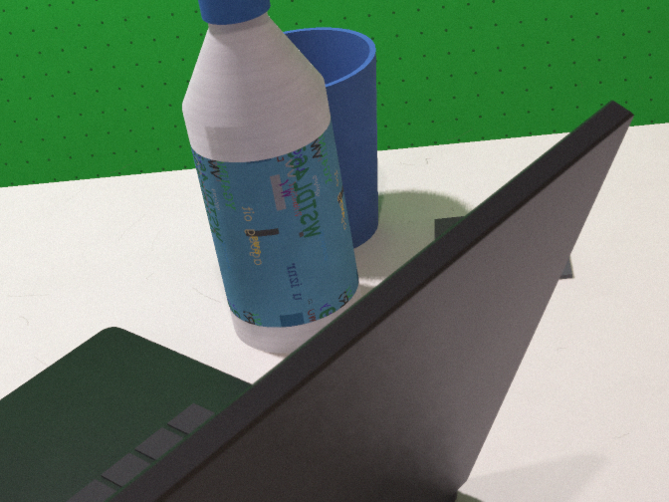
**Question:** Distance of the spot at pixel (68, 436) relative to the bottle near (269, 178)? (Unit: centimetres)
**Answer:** Roughly 14.2 centimetres in a straight line.

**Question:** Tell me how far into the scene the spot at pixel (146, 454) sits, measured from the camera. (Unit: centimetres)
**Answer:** It's roughly 54.5 centimetres from the lens.

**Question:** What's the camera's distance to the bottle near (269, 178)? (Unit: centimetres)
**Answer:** 56.6 centimetres.

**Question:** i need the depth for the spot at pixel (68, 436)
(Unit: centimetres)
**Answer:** That's 56.6 centimetres.

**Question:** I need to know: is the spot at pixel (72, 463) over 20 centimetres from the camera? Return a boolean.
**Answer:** True

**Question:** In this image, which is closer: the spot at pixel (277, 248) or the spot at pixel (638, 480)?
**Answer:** the spot at pixel (638, 480)

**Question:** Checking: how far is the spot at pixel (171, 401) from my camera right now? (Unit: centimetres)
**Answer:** 57.6 centimetres or so.

